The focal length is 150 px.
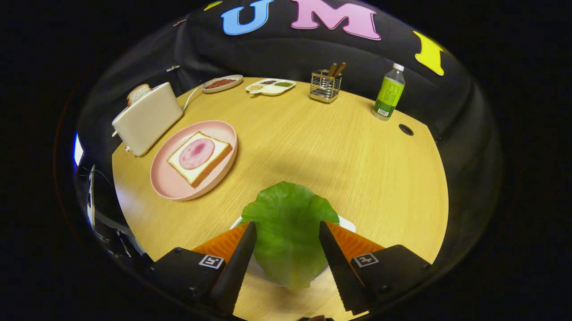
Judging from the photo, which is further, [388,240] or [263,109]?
[263,109]

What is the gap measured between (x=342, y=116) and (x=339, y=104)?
7.9cm

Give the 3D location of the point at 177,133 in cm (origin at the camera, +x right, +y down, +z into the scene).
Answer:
(-26.3, -9.0, 25.9)

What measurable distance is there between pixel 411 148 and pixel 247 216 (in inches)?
16.19

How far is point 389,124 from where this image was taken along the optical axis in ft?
1.129

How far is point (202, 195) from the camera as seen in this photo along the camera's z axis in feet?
0.713

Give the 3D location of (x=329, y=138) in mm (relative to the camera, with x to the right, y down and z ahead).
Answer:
(83, -67, 299)

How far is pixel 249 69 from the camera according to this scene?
578mm

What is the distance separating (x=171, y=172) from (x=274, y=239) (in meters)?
0.247

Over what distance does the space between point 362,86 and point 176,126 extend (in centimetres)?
71.7

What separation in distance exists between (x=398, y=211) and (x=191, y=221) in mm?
355

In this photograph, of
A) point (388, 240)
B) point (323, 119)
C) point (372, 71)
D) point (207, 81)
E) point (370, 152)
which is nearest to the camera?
point (388, 240)

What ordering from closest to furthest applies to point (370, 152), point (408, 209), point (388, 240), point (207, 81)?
point (388, 240), point (408, 209), point (370, 152), point (207, 81)

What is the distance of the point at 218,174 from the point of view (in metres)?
0.209

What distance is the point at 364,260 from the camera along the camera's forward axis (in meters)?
0.062

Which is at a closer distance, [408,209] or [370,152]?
[408,209]

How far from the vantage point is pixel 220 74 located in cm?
65.7

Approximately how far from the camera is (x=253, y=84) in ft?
1.518

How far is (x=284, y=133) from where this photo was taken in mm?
311

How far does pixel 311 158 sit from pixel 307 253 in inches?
7.23

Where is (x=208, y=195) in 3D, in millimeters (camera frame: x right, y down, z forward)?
(-138, 58, 218)

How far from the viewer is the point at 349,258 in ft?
0.241
